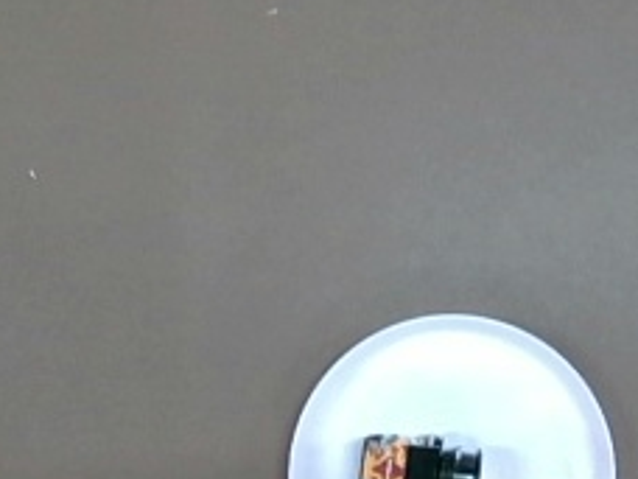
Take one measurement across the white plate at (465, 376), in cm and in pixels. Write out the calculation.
Physical size ~ 18.5 cm
Edge pixels: (289, 477), (614, 477)
Apparent size = 614 - 289 = 325 px
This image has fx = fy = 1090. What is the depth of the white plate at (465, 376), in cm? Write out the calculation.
Depth = focal length * physical size / apparent size = 1090 * 18.5 / 325 = 62.0 cm
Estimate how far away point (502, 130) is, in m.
0.62
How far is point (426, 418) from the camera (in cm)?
62.5
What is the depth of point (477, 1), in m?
0.62
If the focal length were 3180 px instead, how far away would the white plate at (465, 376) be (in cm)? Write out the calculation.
Depth = focal length * physical size / apparent size = 3180 * 18.5 / 325 = 181.0 cm
